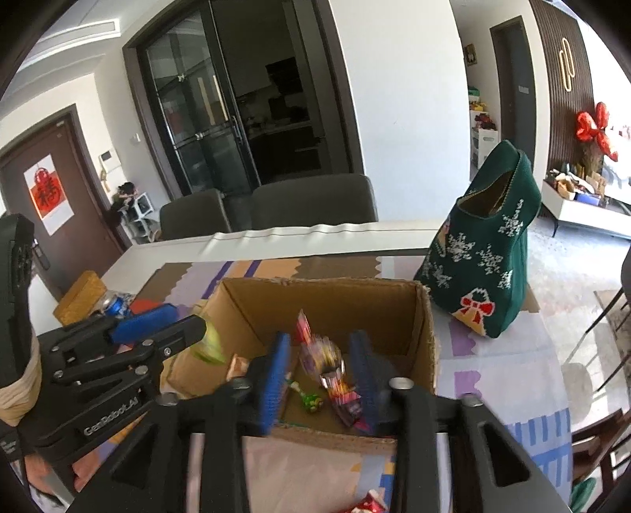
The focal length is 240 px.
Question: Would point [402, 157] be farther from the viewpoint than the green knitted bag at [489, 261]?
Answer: Yes.

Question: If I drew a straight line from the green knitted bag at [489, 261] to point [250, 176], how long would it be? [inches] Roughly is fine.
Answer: Approx. 62in.

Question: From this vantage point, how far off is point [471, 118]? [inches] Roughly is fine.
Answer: Approx. 94in.

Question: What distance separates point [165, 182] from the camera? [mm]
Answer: Approx. 1595mm.

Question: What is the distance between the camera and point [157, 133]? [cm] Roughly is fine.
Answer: Approx. 137cm.

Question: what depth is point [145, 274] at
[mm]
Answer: Approx. 682mm.

